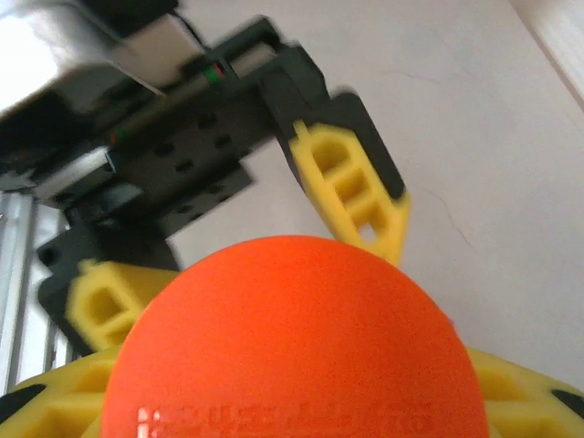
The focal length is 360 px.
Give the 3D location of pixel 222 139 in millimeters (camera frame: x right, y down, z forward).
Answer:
(-24, -28, 125)

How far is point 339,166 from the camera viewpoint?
0.117 meters

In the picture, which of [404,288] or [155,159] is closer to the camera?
[404,288]

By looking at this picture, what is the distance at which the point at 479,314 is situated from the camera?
393mm

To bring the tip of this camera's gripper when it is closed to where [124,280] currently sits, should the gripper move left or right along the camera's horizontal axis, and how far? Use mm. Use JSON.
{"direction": "left", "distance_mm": 52}

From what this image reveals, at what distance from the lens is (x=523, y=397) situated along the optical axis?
65mm

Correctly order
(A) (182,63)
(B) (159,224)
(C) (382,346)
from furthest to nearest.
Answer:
(B) (159,224) > (A) (182,63) > (C) (382,346)

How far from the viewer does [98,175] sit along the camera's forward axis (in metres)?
0.115

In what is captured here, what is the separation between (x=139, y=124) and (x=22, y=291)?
344 mm

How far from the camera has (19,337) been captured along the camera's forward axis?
337 millimetres

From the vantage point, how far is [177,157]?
12.1 centimetres

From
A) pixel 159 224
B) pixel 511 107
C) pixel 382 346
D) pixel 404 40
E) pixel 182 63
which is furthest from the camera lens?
pixel 404 40

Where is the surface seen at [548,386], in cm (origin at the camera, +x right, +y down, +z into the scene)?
(4.8, 3.1, 6.6)

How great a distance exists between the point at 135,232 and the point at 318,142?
0.262ft

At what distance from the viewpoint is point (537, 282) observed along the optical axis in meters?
0.417

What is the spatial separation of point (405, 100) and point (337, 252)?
0.519 meters

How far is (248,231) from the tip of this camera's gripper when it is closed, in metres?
0.318

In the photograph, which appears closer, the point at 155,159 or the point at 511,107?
the point at 155,159

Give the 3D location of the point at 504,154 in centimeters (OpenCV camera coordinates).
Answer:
(29.9, -9.0, 49.8)

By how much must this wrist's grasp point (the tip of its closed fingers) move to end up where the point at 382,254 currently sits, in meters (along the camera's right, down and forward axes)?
(0.027, -0.023, 0.018)

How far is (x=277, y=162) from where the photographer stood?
1.481ft

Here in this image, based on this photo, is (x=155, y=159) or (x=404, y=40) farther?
(x=404, y=40)

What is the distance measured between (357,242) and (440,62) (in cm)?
56.7

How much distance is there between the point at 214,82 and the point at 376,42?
0.544 m

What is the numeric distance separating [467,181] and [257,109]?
0.428m

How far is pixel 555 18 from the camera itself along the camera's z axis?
59.8 cm

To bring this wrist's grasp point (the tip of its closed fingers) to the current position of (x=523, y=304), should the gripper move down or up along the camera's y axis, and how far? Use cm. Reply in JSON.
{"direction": "down", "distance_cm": 6.3}
